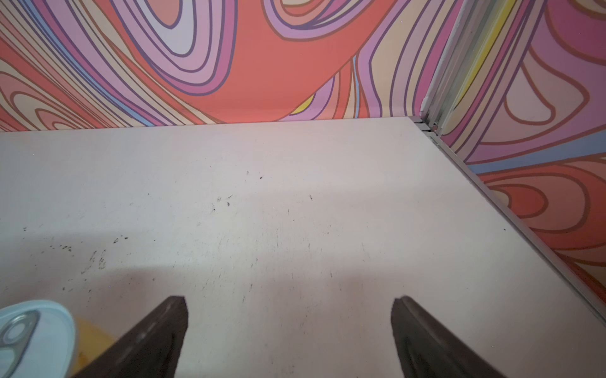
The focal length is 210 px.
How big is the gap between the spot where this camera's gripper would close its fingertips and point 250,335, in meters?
0.088

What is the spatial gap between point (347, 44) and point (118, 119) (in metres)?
0.443

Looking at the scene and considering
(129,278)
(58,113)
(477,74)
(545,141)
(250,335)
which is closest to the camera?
(250,335)

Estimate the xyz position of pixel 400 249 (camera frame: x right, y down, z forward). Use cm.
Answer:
(10.5, 5.6, 20.7)

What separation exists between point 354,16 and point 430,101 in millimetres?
213

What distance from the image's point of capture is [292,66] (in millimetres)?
373

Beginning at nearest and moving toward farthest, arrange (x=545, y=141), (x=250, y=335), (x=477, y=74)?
(x=250, y=335)
(x=545, y=141)
(x=477, y=74)

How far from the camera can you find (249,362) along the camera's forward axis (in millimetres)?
147

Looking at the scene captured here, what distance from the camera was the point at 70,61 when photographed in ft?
1.149

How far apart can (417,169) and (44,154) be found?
1.793 feet

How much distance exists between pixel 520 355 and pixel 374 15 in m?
0.409

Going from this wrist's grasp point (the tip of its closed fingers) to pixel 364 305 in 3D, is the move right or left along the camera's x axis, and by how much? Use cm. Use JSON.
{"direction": "right", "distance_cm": 5.8}

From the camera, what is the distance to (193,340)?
0.511 feet

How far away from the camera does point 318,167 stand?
29.7 cm

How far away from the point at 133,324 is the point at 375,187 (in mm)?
269

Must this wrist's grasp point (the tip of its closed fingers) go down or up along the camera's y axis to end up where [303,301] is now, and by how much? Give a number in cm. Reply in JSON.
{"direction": "down", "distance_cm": 3.6}

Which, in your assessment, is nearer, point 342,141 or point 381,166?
point 381,166

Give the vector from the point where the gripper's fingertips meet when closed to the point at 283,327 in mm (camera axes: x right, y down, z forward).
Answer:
(-8, 48, 67)

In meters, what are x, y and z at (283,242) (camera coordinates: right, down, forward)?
(-0.009, 0.051, 0.214)

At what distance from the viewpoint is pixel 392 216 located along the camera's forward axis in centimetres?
23.6

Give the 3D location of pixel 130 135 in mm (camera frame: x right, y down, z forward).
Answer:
(-273, -83, 356)

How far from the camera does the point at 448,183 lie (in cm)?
27.2

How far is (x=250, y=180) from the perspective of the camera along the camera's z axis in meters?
0.277

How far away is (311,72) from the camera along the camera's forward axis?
15.00 inches

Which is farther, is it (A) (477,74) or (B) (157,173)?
(A) (477,74)

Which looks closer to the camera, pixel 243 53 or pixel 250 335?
pixel 250 335

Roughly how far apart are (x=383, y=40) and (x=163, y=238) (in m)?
0.420
